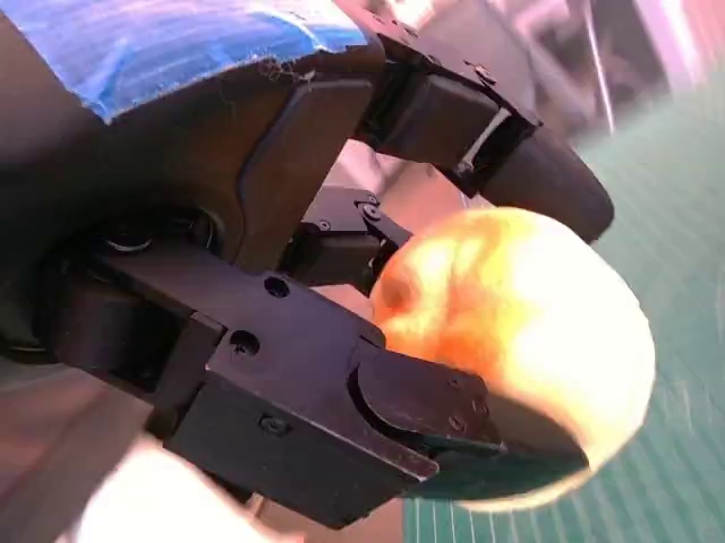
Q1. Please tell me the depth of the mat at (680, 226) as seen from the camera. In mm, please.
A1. Estimated at 237 mm.

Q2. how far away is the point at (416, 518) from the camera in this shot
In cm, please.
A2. About 21.5 cm from the camera.

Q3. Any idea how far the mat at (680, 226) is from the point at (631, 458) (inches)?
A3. It's about 5.3 in.

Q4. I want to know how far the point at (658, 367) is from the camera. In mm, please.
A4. Roughly 191 mm.

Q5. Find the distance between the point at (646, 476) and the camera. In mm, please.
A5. About 165 mm from the camera.

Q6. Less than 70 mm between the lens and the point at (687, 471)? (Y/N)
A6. N

